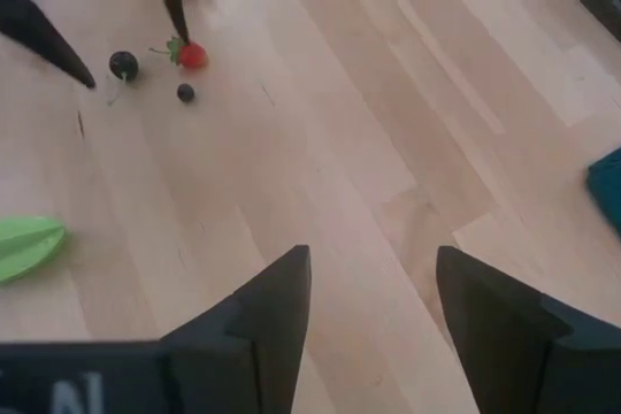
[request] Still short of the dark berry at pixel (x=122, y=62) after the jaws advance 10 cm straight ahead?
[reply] yes
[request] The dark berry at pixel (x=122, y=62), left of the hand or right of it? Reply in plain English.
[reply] Hmm, left.
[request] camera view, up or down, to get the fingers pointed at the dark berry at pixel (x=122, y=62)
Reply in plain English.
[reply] That's a move up.
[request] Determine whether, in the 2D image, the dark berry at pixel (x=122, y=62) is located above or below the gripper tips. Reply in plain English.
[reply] In the 2D image, the dark berry at pixel (x=122, y=62) is above the gripper tips.
